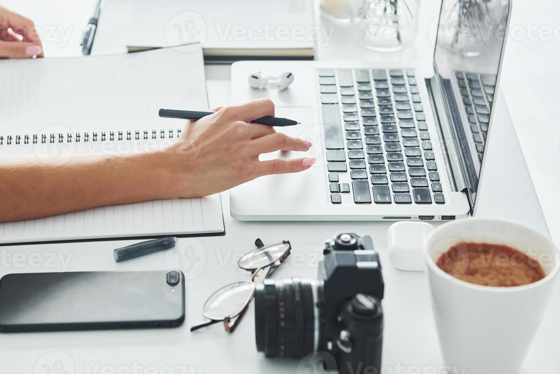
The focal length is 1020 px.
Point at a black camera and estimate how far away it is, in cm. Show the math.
Pixel: (328, 312)
Opposite edges: (296, 357), (373, 248)
Apparent size = √((373 − 296)² + (357 − 248)²) = 133 px
True size ≈ 9.9 cm
Distance from the camera = focal length × true size / apparent size = 1020 × 9.9 / 133 = 75.9 cm
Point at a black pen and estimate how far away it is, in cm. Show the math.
Pixel: (203, 113)
Opposite edges: (159, 112), (299, 124)
Apparent size = √((299 − 159)² + (124 − 112)²) = 141 px
True size ≈ 13.8 cm
Distance from the camera = focal length × true size / apparent size = 1020 × 13.8 / 141 = 99.8 cm
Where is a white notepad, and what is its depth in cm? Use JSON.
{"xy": [86, 127], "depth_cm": 104.2}
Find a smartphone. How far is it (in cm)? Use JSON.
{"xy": [89, 301], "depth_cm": 83.4}
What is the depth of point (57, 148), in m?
1.008
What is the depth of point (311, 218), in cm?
92.0
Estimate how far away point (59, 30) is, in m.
1.241
